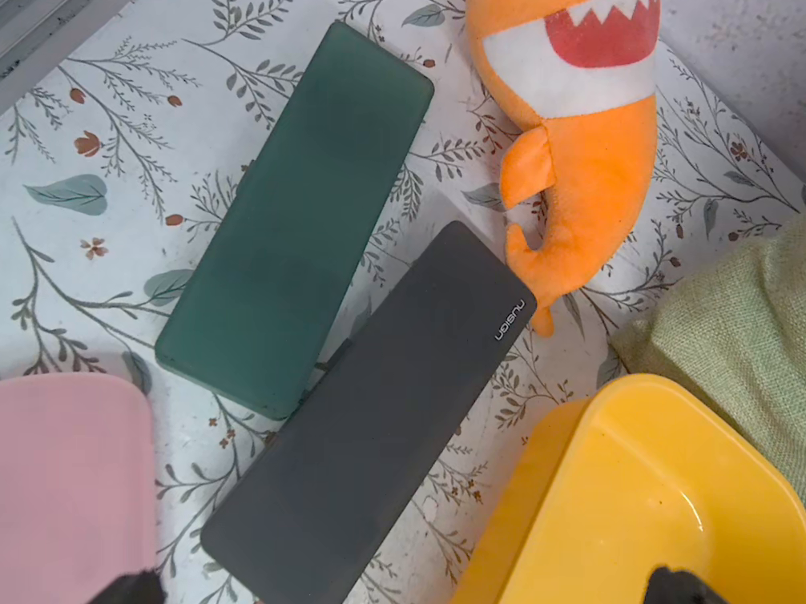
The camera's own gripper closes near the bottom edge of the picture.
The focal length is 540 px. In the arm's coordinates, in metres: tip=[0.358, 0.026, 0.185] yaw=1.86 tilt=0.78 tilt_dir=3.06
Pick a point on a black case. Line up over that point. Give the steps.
Black case: pixel (299, 528)
Spot straight below the gripper: (302, 506)
Error right in the picture: about 0.000 m
Error up in the picture: about -0.008 m
Picture right, in the arm's axes = (cos(yaw), sin(yaw)) = (cos(1.86), sin(1.86)) = (-0.285, 0.958)
Picture up, in the arm's axes = (-sin(yaw), cos(yaw)) = (-0.958, -0.285)
Move = error right * picture right + error up * picture up = 0.000 * (-0.285, 0.958) + (-0.008) * (-0.958, -0.285) = (0.008, 0.002) m
Target = tip + move = (0.358, 0.026) + (0.008, 0.002) = (0.366, 0.028) m
Length of the move = sqrt(0.008^2 + 0.002^2) = 0.008 m
Lined up to begin with (within 0.02 m)? 0.008 < 0.02, so yes
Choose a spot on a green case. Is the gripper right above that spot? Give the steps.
Green case: pixel (256, 311)
Spot straight below the gripper: (302, 506)
Error right in the picture: about -0.025 m
Error up in the picture: about 0.081 m
Picture right, in the arm's axes = (cos(yaw), sin(yaw)) = (cos(1.86), sin(1.86)) = (-0.285, 0.958)
Picture up, in the arm's axes = (-sin(yaw), cos(yaw)) = (-0.958, -0.285)
Move = error right * picture right + error up * picture up = -0.025 * (-0.285, 0.958) + 0.081 * (-0.958, -0.285) = (-0.070, -0.047) m
Target = tip + move = (0.358, 0.026) + (-0.070, -0.047) = (0.288, -0.021) m
Length of the move = sqrt((-0.070)^2 + (-0.047)^2) = 0.084 m
Lined up (within 0.02 m)? 0.084 >= 0.02, so no
